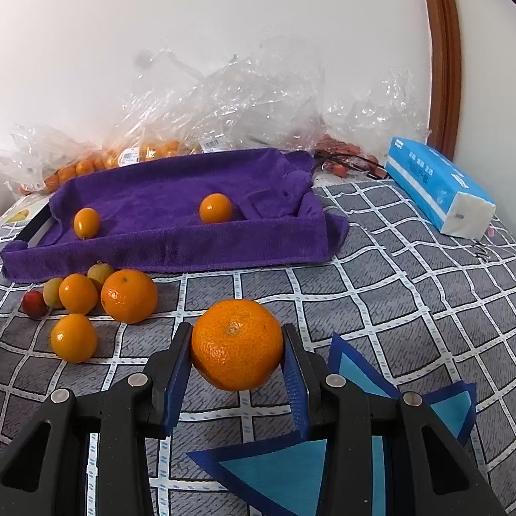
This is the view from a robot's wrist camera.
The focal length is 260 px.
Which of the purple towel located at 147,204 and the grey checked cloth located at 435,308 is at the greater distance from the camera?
purple towel

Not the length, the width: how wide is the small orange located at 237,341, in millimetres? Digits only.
38

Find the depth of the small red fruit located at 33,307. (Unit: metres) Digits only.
0.173

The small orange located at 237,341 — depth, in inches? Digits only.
3.8

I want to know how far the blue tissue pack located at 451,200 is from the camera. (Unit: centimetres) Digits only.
19.4

